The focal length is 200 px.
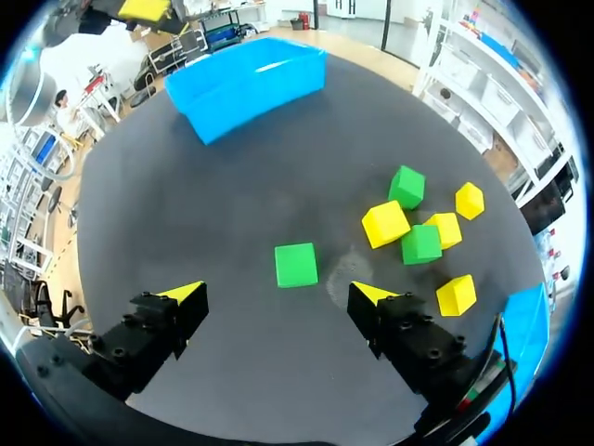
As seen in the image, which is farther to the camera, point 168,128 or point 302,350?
point 168,128

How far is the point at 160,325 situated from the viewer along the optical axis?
54 millimetres

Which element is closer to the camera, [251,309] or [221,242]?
[251,309]

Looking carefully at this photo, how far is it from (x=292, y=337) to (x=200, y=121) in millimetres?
249

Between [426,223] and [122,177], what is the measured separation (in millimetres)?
421

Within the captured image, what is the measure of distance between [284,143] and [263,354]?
22.1cm

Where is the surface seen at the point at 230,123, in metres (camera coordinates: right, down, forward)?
(-0.073, -0.124, 0.233)

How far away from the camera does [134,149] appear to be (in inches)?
10.15

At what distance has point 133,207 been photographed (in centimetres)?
20.6

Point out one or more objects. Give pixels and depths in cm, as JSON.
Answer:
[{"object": "lone green cube", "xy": [295, 265], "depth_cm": 13.2}]

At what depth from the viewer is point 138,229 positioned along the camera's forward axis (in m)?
0.192

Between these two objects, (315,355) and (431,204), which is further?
(431,204)

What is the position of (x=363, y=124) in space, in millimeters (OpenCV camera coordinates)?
(104, -122, 227)

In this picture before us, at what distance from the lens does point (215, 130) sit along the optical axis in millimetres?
227

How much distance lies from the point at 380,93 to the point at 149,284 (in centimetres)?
43.3

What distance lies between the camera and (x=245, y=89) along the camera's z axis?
20.3 cm

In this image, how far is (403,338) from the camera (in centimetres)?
5.0

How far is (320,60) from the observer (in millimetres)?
219
